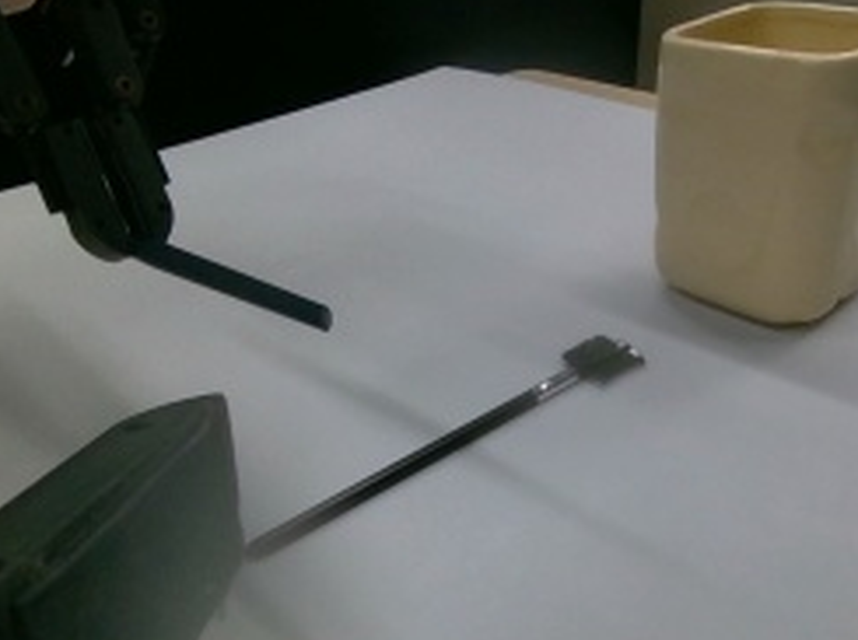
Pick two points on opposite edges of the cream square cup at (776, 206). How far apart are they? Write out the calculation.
Actual size ≈ 13.5 cm
Opposite edges: (764, 319), (798, 6)
Size in the image = √((798 - 764)² + (319 - 6)²) = 315 px
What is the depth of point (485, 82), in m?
0.658
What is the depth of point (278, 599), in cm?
21.9
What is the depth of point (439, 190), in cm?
46.4
